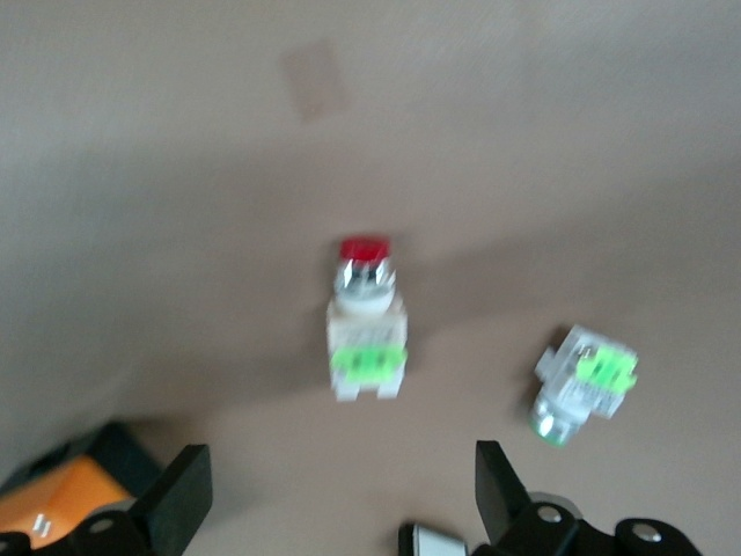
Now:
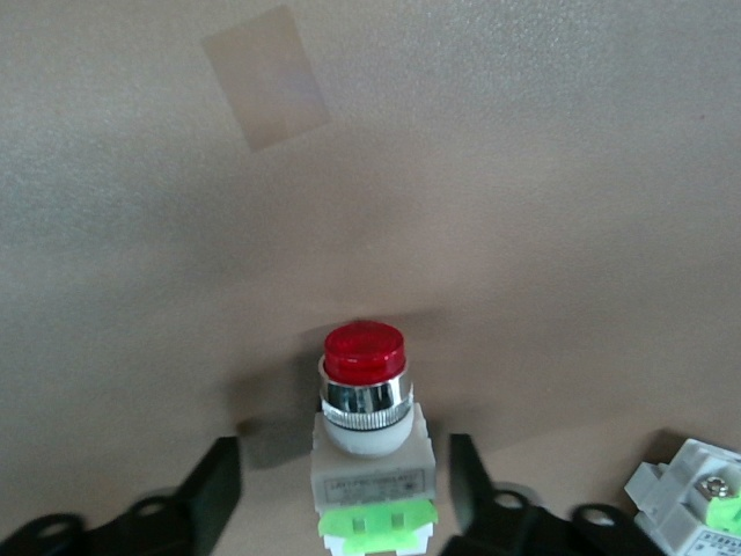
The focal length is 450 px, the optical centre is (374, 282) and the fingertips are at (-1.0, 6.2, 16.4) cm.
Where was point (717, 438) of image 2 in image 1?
[591, 326]
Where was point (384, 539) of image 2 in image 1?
[372, 376]
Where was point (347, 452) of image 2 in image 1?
[350, 315]
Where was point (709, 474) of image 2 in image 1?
[580, 348]
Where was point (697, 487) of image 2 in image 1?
[573, 355]
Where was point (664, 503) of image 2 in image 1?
[553, 372]
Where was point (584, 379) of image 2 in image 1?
[504, 286]
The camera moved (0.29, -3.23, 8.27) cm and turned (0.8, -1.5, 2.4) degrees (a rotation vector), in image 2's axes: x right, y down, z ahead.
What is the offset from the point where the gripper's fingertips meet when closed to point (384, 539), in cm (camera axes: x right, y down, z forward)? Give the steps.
Match in image 1: (372, 376)
Lens distortion: small
Without the rotation = (372, 376) rotated by (-0.8, 1.5, -2.4) degrees = (388, 382)
Parallax in y = 382 - 539 = -157 px
Pixels from centre = 382 - 282 = 100 px
Depth = (focal length * move down - pixels from centre * move ahead) / parallax = (450 * (-3.23) - 100 * 8.27) / (-157) = (-1453.5 - 827) / (-157) = -2280.5 / (-157) = 14.5 cm
Right of the camera = (x - centre x) * depth / focal length = (384 - 374) * 14.5 / 450 = 0.3 cm
Down from the camera = (y - centre y) * depth / focal length = (539 - 282) * 14.5 / 450 = 8.3 cm
Offset = (right, down, depth) - fingertips = (0.3, 8.3, 14.5) - (-1.0, 6.2, 16.4) = (1.3, 2.1, -1.9) cm
Is that point where the fingertips would close? no
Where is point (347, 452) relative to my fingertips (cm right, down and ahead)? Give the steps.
Match in image 1: (350, 315)
Lens distortion: small
Without the rotation = (350, 315) rotated by (-0.8, 1.5, -2.4) degrees = (363, 322)
Parallax in y = 322 - 452 = -130 px
Pixels from centre = 322 - 282 = 40 px
Depth = (focal length * move down - pixels from centre * move ahead) / parallax = (450 * (-3.23) - 40 * 8.27) / (-130) = (-1453.5 - 330.8) / (-130) = -1784.3 / (-130) = 13.7 cm
Right of the camera = (x - centre x) * depth / focal length = (347 - 374) * 13.7 / 450 = -0.8 cm
Down from the camera = (y - centre y) * depth / focal length = (452 - 282) * 13.7 / 450 = 5.2 cm
Offset = (right, down, depth) - fingertips = (-0.8, 5.2, 13.7) - (-1.0, 6.2, 16.4) = (0.2, -1.0, -2.7) cm
Is that point where the fingertips would close? maybe
